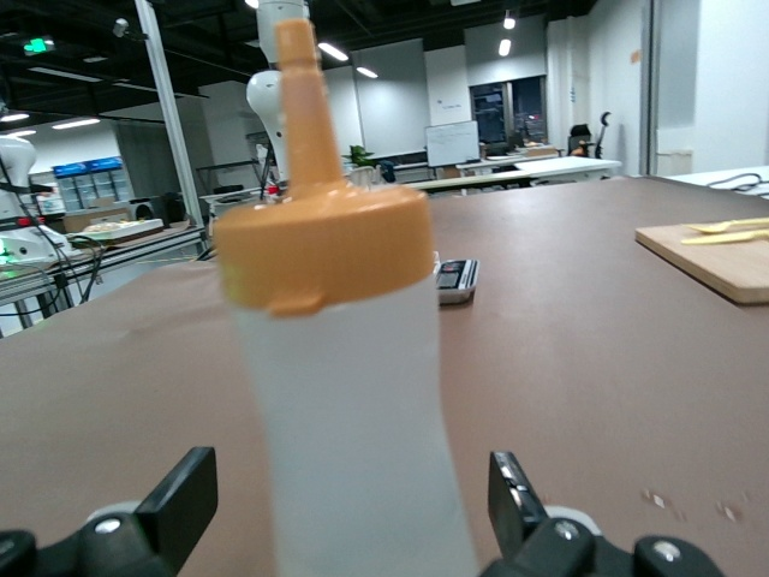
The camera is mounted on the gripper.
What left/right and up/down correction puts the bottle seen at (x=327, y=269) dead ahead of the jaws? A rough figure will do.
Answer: Left by 0 in, up by 3 in
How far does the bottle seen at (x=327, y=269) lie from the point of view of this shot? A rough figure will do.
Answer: 4 in
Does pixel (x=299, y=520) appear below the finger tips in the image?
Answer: Yes
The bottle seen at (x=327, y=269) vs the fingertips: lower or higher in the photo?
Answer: Higher
